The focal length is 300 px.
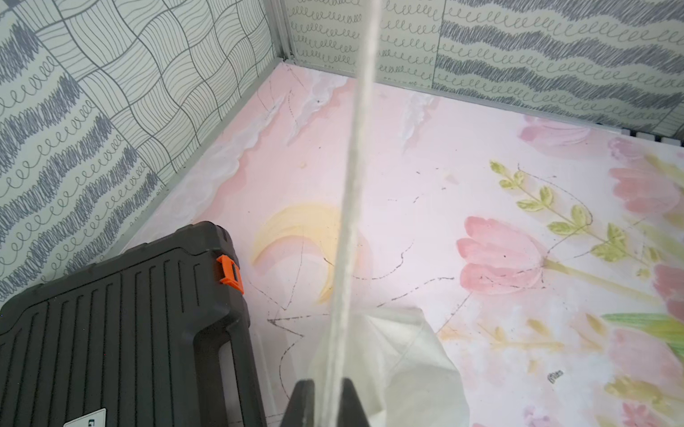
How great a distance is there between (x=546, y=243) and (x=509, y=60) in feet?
1.019

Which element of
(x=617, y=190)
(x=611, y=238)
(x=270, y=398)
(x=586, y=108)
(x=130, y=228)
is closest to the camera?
(x=270, y=398)

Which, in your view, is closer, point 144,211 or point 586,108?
point 144,211

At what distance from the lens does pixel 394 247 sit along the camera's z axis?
0.408 metres

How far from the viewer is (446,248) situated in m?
0.401

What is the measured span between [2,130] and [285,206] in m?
0.330

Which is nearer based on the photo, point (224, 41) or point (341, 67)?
point (224, 41)

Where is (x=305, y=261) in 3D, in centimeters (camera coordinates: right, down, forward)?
(-5.1, 6.2, 40.9)

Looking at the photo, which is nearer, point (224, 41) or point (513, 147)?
point (513, 147)

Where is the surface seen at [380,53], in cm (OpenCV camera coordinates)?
(7.5, -30.1, 62.8)

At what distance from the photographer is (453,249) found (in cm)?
39.9

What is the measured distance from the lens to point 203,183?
1.641ft

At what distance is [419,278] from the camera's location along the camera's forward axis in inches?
15.08

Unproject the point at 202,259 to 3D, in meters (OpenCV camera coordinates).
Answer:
(-0.161, 0.050, 0.334)

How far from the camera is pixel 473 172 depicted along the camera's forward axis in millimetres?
461

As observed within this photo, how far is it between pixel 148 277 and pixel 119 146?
0.727ft

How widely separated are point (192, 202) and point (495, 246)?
1.475ft

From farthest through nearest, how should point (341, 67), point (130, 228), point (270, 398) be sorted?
1. point (341, 67)
2. point (130, 228)
3. point (270, 398)

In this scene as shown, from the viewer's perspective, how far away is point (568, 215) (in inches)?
16.20

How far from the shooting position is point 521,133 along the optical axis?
0.491 metres

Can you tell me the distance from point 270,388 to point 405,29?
1.921 feet

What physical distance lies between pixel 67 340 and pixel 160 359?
0.380ft

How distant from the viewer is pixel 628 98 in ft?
1.657
